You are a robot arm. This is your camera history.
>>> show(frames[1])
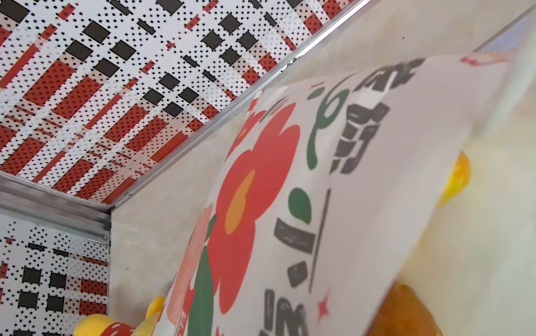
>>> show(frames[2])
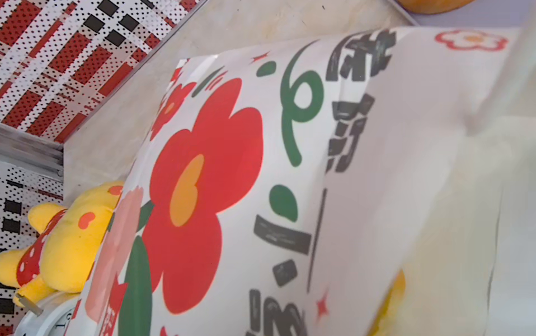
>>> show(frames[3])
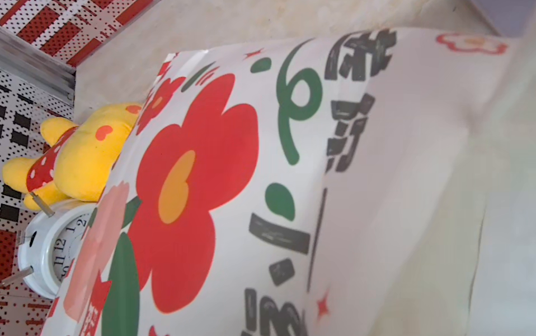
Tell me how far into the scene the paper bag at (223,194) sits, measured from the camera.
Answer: about 134 millimeters
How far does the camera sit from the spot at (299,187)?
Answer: about 110 millimeters
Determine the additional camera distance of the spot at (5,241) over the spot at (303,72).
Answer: about 360 millimeters
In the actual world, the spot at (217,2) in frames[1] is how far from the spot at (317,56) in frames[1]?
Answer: about 132 millimeters
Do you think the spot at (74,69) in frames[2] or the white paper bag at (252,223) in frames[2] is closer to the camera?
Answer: the white paper bag at (252,223) in frames[2]
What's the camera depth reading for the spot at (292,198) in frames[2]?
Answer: about 110 millimeters
